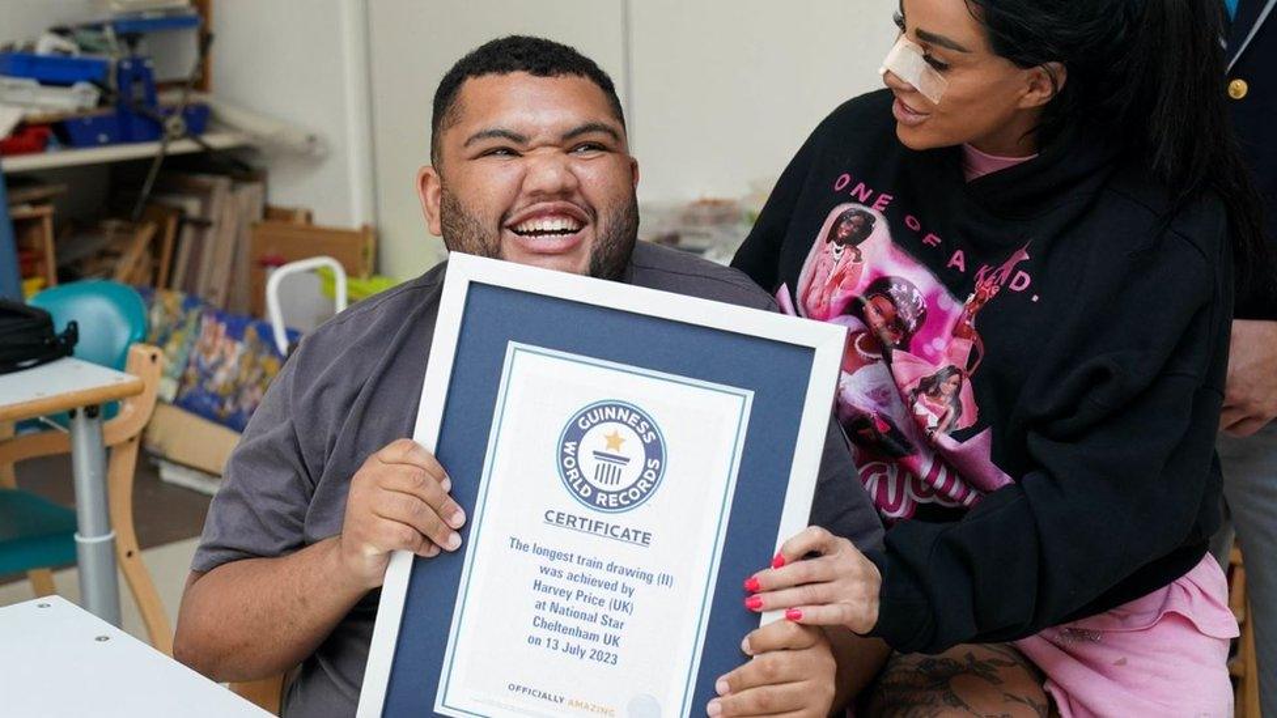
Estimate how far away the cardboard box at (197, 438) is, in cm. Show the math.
Edges: (148, 423), (230, 456)
Real size ≈ 31.7 cm
Apparent size = √((230 − 148)² + (456 − 423)²) = 88 px
Focal length ≈ 1490 px
Distance = focal length × real size ÷ apparent size = 1490 × 31.7 ÷ 88 = 536.7 cm
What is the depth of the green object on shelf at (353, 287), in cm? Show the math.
Edges: (316, 273), (398, 283)
Real size ≈ 30.2 cm
Apparent size = √((398 − 316)² + (283 − 273)²) = 83 px
Distance = focal length × real size ÷ apparent size = 1490 × 30.2 ÷ 83 = 542.1 cm
